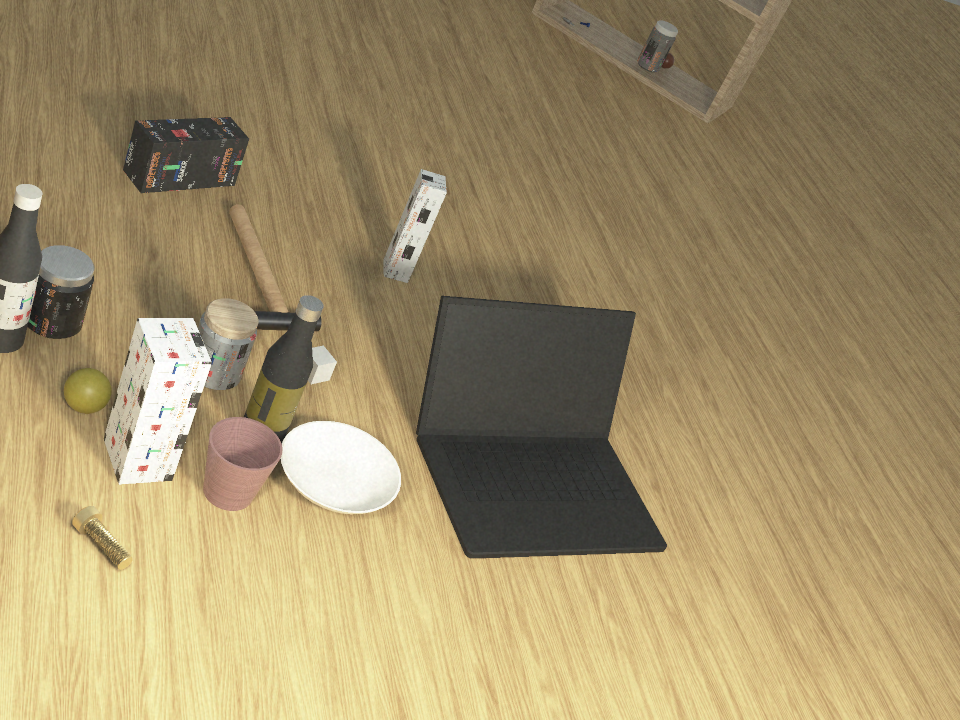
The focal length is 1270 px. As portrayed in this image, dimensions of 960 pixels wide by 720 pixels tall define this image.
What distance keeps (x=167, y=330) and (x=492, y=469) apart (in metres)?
0.531

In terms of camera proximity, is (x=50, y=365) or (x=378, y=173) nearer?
(x=50, y=365)

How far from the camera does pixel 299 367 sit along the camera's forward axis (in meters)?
1.572

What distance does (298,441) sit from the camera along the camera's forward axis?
1662 mm

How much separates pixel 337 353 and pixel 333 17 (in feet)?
3.748

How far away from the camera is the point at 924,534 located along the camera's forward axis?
2.086 metres

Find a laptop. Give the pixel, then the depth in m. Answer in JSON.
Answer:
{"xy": [530, 430], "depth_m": 1.865}

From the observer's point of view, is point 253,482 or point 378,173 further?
point 378,173

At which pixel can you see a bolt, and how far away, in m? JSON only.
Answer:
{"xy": [101, 536], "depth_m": 1.423}

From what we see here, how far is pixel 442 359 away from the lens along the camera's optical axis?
1759mm

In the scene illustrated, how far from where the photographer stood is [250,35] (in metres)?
2.529

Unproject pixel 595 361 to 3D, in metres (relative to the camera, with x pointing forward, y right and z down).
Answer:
(1.883, 0.171, 0.002)

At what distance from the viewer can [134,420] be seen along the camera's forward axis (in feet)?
4.808

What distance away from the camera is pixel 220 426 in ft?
5.051

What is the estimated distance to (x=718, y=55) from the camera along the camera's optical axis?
11.442 ft

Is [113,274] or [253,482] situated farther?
[113,274]

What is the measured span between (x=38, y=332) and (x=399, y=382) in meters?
0.510

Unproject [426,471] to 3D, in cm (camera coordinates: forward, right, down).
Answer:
(174.3, -7.3, 15.3)

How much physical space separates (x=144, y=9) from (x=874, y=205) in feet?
5.759
